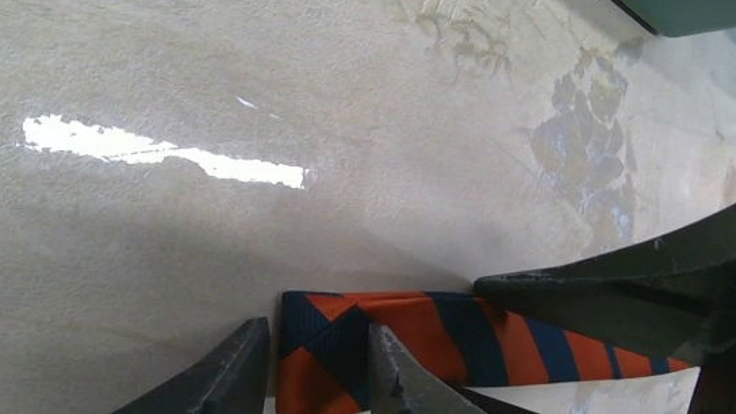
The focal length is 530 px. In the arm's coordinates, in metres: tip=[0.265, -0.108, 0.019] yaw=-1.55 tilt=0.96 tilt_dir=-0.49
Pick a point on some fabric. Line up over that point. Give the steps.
Fabric: at (474, 344)
Where the gripper would land: (308, 332)
Offset right in the image ≈ 0.071 m
Offset up in the image ≈ -0.012 m
Image right, in the arm's axes = (cos(yaw), sin(yaw)) = (cos(-1.55), sin(-1.55)) = (0.021, -1.000)
Image up, in the arm's axes = (-sin(yaw), cos(yaw)) = (1.000, 0.021)
Move = offset right × image right + offset up × image up = 0.071 × (0.021, -1.000) + (-0.012) × (1.000, 0.021) = (-0.011, -0.071) m
Target = tip + move = (0.265, -0.108) + (-0.011, -0.071) = (0.254, -0.179) m
Length of the move = √((-0.011)² + (-0.071)²) = 0.072 m
Lined up before moving (within 0.02 m)? 0.072 ≥ 0.02, so no
